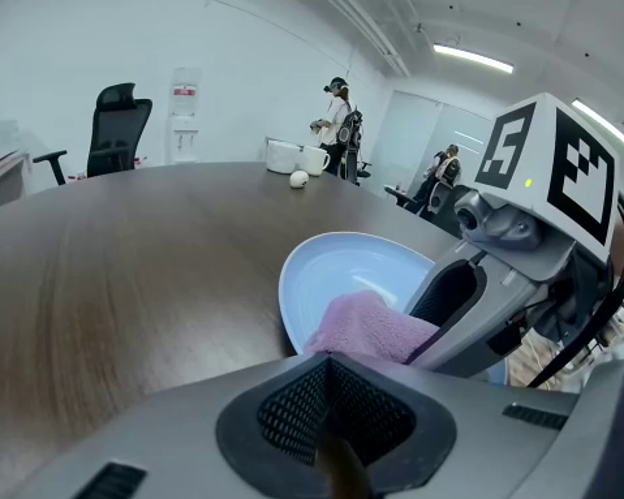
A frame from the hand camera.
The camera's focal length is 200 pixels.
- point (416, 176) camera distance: 3.99 meters
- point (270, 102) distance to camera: 2.49 meters
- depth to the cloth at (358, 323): 0.12 meters
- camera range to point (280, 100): 2.59 meters
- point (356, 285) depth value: 0.23 meters
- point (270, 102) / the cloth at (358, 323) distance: 3.28 meters
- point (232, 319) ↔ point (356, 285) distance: 0.14 meters
